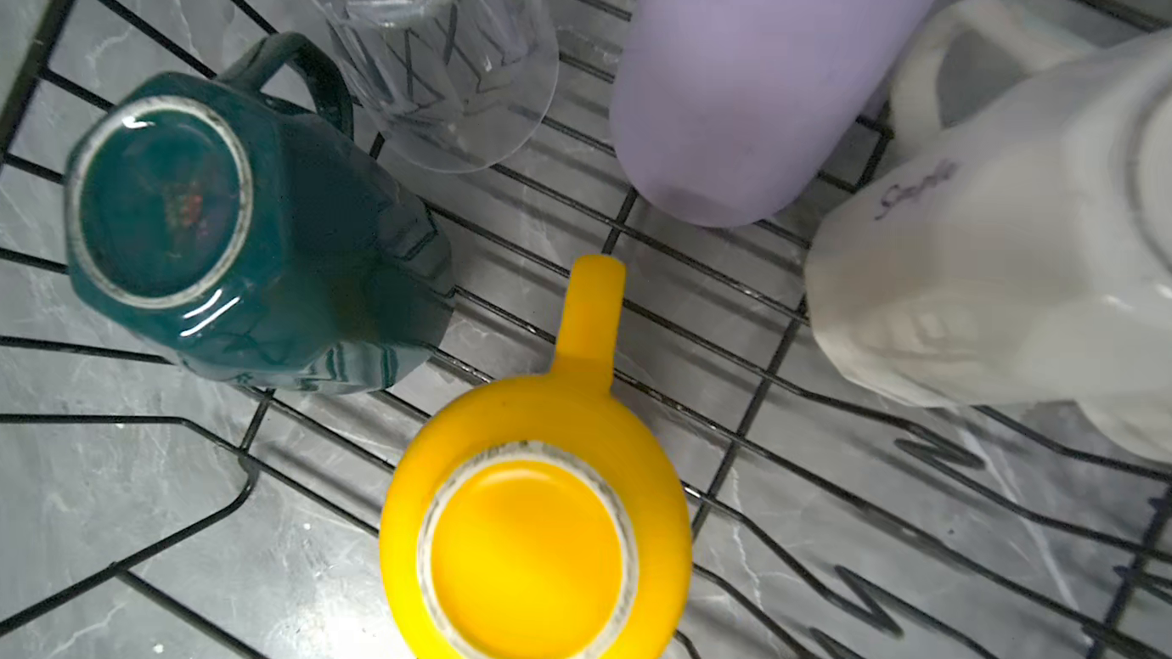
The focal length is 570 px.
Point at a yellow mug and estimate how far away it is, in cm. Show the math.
Pixel: (536, 532)
Edge pixels: (381, 538), (669, 463)
Size in pixels = sqrt((669 - 381)**2 + (538 - 463)**2) = 298 px
Actual size ~ 7.3 cm
Depth = focal length * actual size / size in pixels = 570 * 7.3 / 298 = 14.0 cm
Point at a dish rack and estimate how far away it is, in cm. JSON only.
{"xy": [938, 447], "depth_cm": 23.6}
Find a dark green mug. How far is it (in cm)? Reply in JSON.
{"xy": [253, 245], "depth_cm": 12.7}
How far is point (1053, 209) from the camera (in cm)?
11.5
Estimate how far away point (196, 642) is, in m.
0.275
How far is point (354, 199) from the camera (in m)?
0.156
